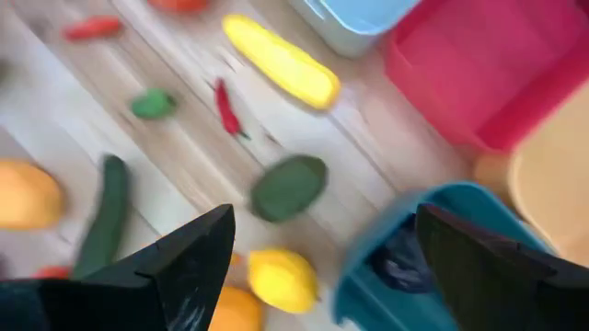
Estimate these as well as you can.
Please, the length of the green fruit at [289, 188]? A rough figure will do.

about 3 inches

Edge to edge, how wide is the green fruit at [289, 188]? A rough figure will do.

about 2 inches

